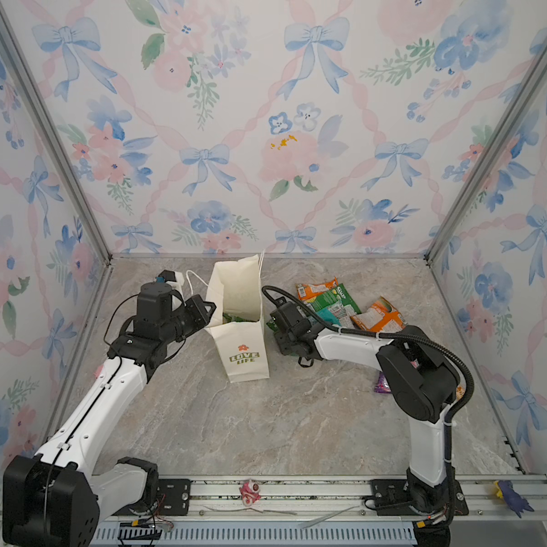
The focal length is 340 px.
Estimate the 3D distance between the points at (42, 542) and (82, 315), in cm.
81.2
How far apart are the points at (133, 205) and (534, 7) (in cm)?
110.5
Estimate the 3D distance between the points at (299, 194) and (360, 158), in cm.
20.5
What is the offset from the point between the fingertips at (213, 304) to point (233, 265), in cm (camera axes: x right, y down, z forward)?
4.5, -9.6, 6.3
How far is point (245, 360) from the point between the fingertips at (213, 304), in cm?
16.6
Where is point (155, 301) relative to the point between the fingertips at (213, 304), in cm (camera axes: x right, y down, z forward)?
-7.8, -1.4, -21.9
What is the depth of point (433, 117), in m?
0.894
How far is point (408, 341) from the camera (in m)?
0.588
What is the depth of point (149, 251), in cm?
125.8
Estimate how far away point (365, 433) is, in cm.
84.7
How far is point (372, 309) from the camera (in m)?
1.034
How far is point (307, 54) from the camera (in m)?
0.799
